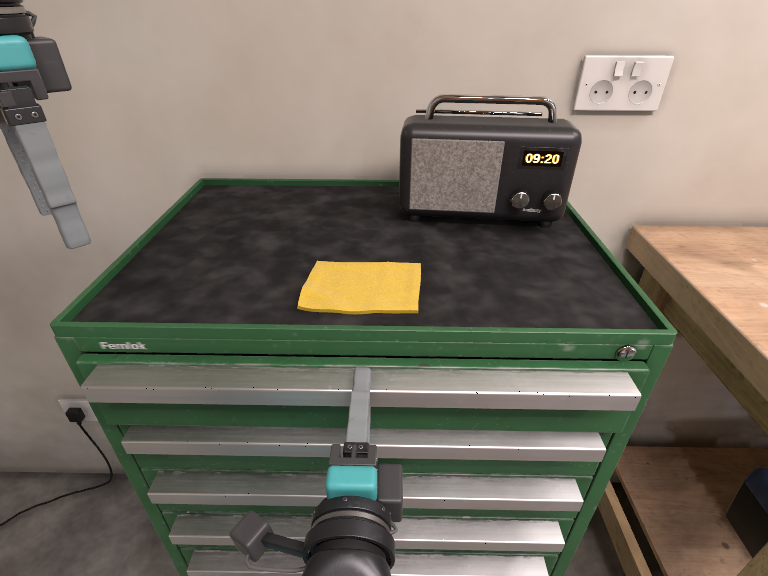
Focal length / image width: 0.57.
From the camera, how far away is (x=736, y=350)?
2.058 feet

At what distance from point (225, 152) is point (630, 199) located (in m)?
0.789

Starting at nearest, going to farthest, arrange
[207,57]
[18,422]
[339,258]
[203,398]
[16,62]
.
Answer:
[16,62]
[203,398]
[339,258]
[207,57]
[18,422]

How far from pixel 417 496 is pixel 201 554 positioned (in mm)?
410

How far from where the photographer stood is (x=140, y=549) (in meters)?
1.218

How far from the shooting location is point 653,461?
1171 mm

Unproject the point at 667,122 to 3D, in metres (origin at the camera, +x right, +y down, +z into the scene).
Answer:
(0.506, -0.296, 0.795)

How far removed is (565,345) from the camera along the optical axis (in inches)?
19.10

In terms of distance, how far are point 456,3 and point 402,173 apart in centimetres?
28.9

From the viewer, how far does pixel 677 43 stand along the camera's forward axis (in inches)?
28.63

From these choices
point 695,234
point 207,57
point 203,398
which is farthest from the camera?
point 695,234

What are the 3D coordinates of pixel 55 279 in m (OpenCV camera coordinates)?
(-0.741, -0.019, 1.005)

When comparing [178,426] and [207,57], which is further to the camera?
[207,57]

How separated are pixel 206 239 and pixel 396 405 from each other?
398mm

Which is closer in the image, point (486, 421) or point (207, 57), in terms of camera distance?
point (486, 421)

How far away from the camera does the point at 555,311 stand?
0.523 meters

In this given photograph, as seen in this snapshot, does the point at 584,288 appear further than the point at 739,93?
No

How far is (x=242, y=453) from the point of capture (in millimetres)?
545

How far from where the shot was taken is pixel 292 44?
738 millimetres

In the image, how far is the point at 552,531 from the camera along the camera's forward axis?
66.4cm

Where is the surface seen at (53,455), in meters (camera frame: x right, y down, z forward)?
(-1.012, 0.513, 1.364)

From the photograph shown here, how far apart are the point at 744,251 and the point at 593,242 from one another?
0.378 meters

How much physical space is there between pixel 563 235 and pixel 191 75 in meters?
0.676
